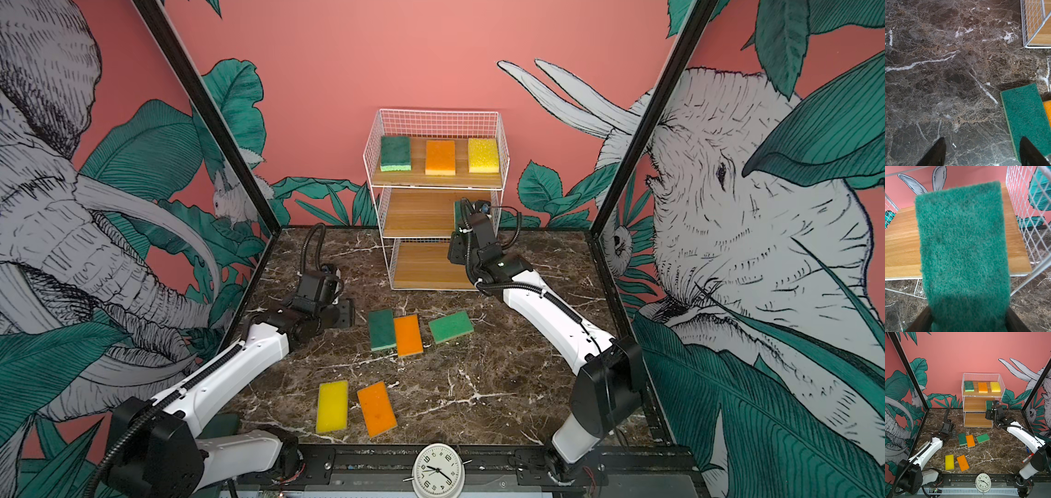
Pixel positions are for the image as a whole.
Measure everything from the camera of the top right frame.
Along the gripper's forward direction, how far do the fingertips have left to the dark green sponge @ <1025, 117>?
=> 92 mm
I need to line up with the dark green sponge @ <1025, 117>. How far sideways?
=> 80 mm right
